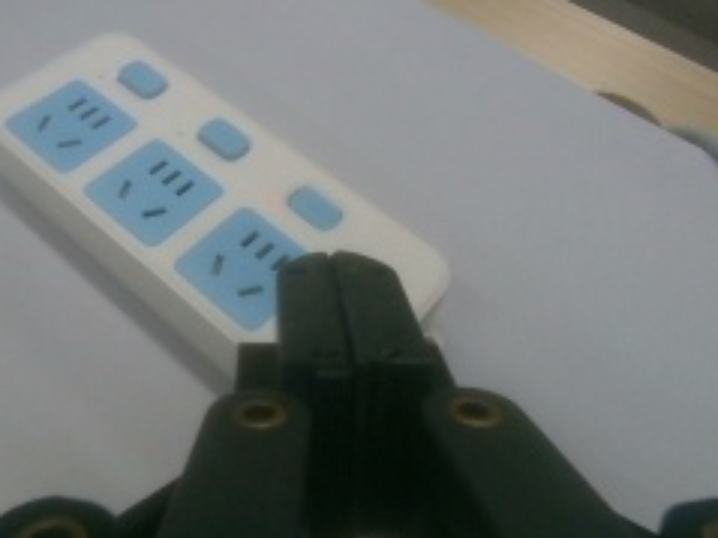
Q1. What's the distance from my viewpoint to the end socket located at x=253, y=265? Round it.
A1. 20 cm

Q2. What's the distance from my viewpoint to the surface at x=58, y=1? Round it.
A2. 29 cm

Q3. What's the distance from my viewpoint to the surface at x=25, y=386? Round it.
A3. 19 cm

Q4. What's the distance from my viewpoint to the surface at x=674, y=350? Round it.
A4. 25 cm

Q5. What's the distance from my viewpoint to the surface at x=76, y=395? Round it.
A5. 20 cm

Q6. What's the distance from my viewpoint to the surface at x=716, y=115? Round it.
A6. 37 cm

